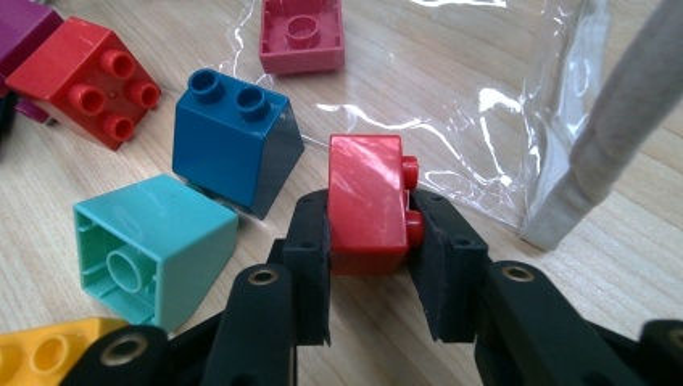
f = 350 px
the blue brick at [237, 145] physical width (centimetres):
3.9
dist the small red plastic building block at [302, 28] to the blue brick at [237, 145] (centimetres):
6.6
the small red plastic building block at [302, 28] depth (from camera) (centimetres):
13.9
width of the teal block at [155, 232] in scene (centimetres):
4.1
